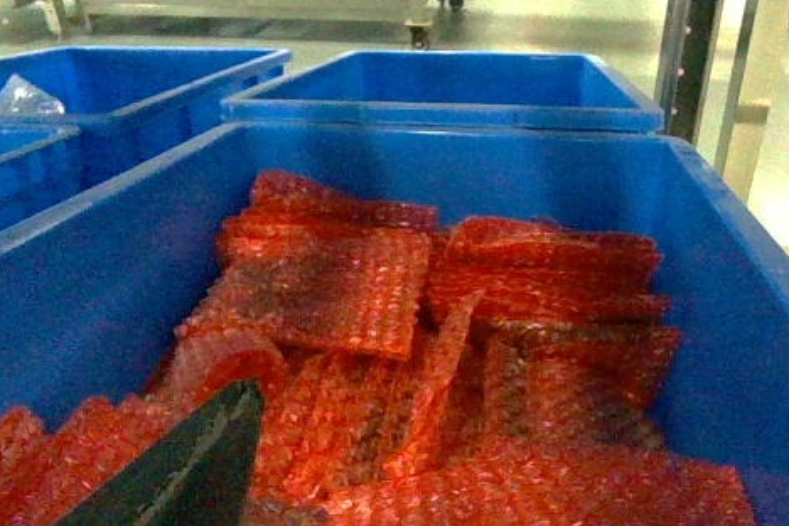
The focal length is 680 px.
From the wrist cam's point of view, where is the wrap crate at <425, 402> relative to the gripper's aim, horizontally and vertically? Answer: 3.1 cm left, then 15.2 cm down
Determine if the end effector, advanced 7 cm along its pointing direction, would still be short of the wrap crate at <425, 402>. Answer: yes
